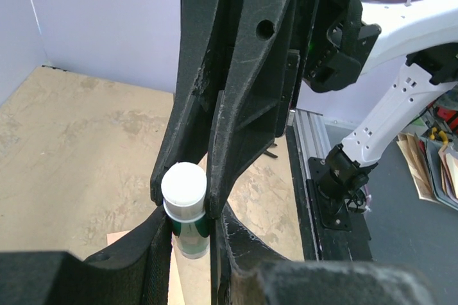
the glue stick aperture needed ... 1.4 cm.
